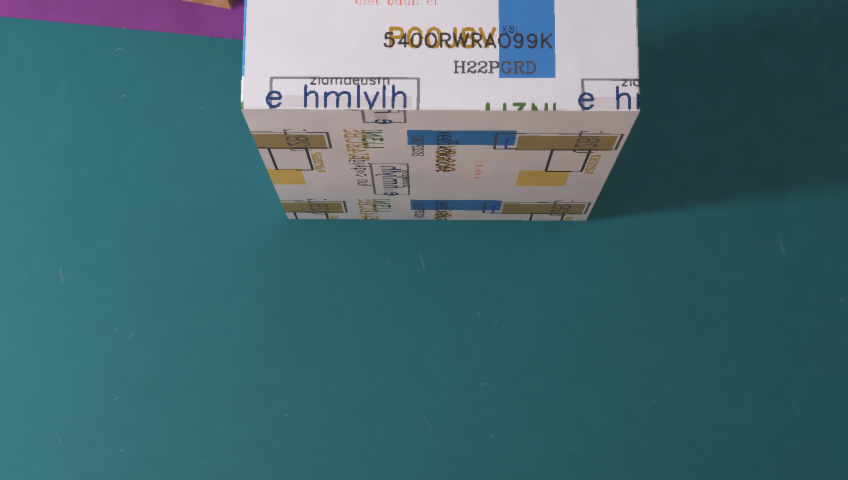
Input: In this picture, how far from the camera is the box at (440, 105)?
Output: 62.3 centimetres.
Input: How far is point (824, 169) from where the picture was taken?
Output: 84.2 centimetres.
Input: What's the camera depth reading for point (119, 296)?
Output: 82.7 centimetres.
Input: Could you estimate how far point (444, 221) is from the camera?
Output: 83.6 centimetres.
